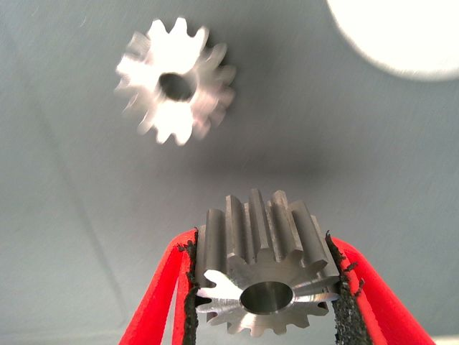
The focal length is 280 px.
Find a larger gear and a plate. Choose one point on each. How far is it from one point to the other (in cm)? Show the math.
Larger gear: pixel (176, 81), depth ≈ 12.4 cm
Plate: pixel (401, 36), depth ≈ 13.8 cm
Difference across the image ≈ 11.3 cm
Depth difference = 13.8 - 12.4 = 1.4 cm
Straight-line distance = √(difference across the image² + depth difference²) = √(11.3² + 1.4²) = 11.4 cm
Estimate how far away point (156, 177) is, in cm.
17.8
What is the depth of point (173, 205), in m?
0.188
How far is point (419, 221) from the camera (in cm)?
20.2
